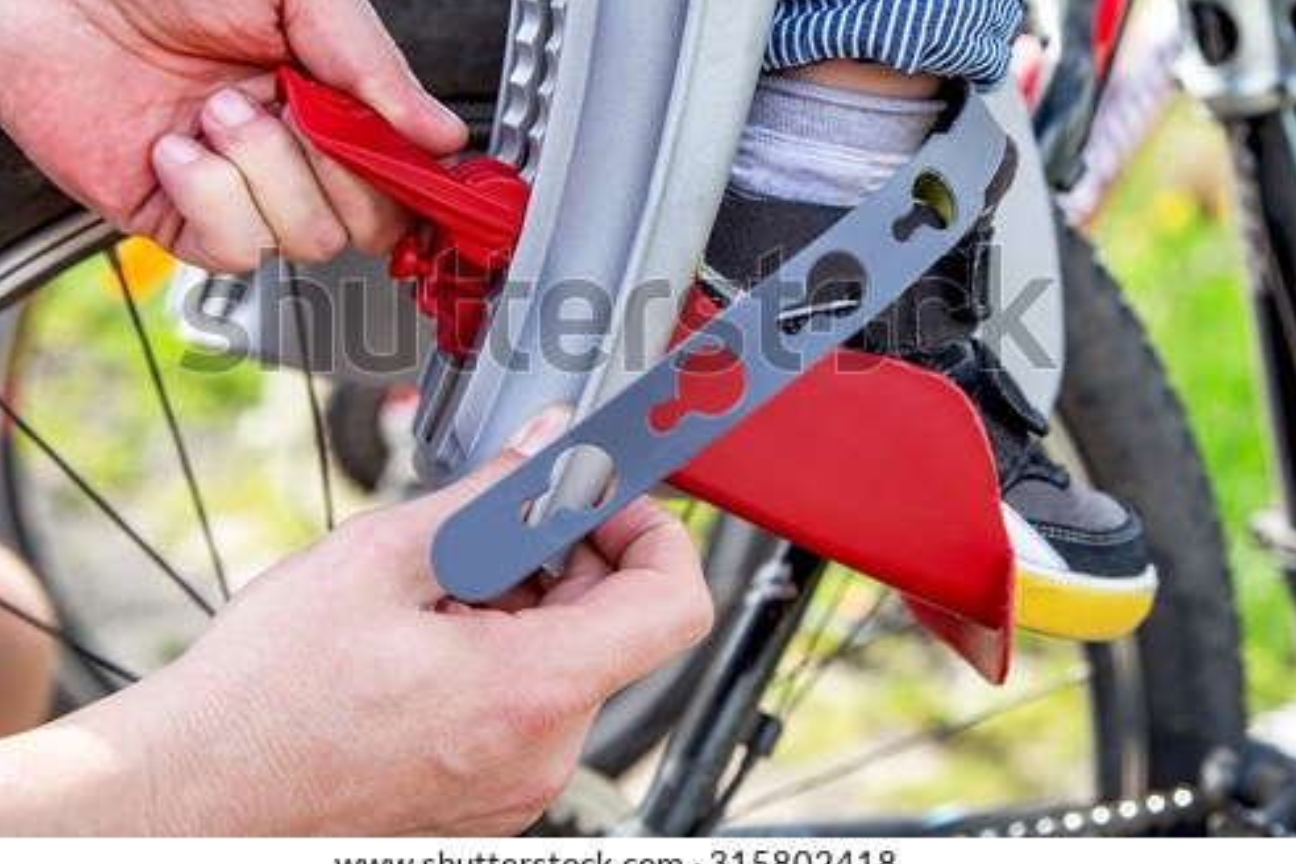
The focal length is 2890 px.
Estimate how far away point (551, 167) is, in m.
0.701
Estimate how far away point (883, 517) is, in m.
0.730
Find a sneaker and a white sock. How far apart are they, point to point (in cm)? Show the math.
Sneaker: at (941, 335), depth ≈ 74.0 cm
White sock: at (825, 140), depth ≈ 71.8 cm
Offset across the image ≈ 5.8 cm
Depth offset = 74.0 − 71.8 = 2.2 cm
Straight-line distance = √(offset across the image² + depth offset²) = √(5.8² + 2.2²) = 6.2 cm
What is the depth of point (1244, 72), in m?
0.918
